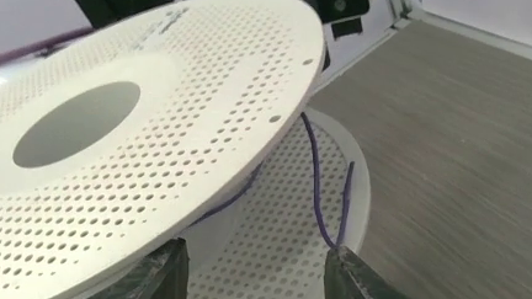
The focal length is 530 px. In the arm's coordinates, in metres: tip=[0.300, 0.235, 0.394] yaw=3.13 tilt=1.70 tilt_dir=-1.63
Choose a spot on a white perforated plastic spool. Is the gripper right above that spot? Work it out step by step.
White perforated plastic spool: pixel (4, 225)
Spot straight below the gripper: (253, 254)
Offset right in the image ≈ -0.071 m
Offset up in the image ≈ 0.013 m
Image right, in the arm's axes = (cos(yaw), sin(yaw)) = (cos(3.13), sin(3.13)) = (-1.000, 0.012)
Image up, in the arm's axes = (-sin(yaw), cos(yaw)) = (-0.012, -1.000)
Move = offset right × image right + offset up × image up = -0.071 × (-1.000, 0.012) + 0.013 × (-0.012, -1.000) = (0.071, -0.014) m
Target = tip + move = (0.300, 0.235) + (0.071, -0.014) = (0.371, 0.221) m
Length of the move = √(0.071² + (-0.014)²) = 0.072 m
Lined up (within 0.02 m)? 0.072 ≥ 0.02, so no
